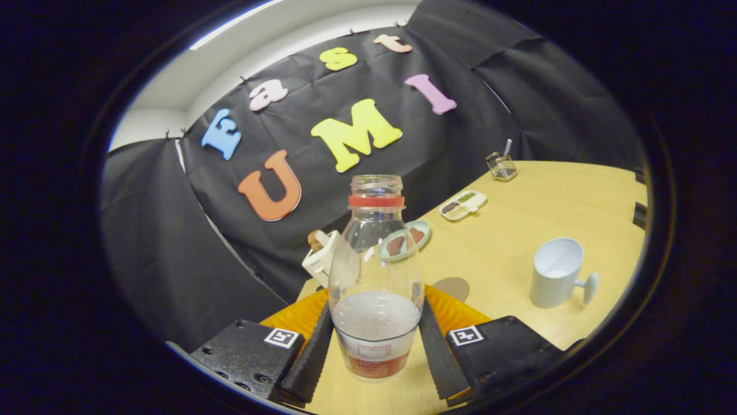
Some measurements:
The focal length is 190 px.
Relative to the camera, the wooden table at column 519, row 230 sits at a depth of 35.4 cm.
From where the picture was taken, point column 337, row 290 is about 9.7 cm away.
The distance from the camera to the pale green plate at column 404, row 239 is 9.9 cm.
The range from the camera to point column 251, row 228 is 79.4 cm.
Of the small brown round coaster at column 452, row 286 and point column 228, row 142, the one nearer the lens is the small brown round coaster at column 452, row 286.
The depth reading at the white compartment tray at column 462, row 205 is 64.4 cm.
